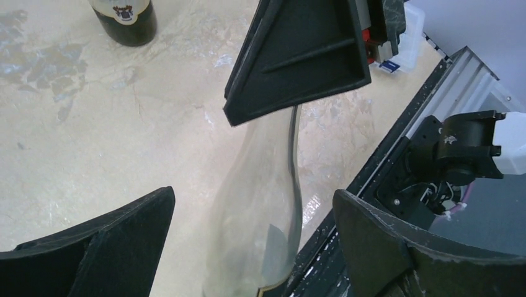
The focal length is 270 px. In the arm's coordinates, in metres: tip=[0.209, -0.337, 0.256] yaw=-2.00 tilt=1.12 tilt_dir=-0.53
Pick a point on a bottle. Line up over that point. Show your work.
Bottle: pixel (256, 207)
Where the gripper would land: (223, 210)
Gap right in the picture ≈ 0.048 m
Gap up in the picture ≈ 0.006 m
Picture right, in the arm's axes = (cos(yaw), sin(yaw)) = (cos(-2.00), sin(-2.00)) = (-0.416, -0.909)
Picture up, in the arm's axes = (-sin(yaw), cos(yaw)) = (0.909, -0.416)
Move = gap right * picture right + gap up * picture up = 0.048 * (-0.416, -0.909) + 0.006 * (0.909, -0.416) = (-0.015, -0.046) m
Goal = tip + move = (0.209, -0.337) + (-0.015, -0.046) = (0.194, -0.383) m
Distance to move = sqrt((-0.015)^2 + (-0.046)^2) = 0.048 m
Lined up before moving (within 0.02 m)? 0.048 >= 0.02, so no
